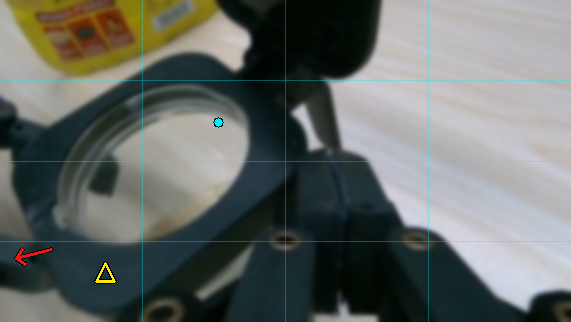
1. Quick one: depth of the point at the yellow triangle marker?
3.4 inches
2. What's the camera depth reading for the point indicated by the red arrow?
4.5 inches
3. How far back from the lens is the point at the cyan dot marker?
9.0 inches
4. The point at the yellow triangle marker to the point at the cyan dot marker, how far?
5.9 inches
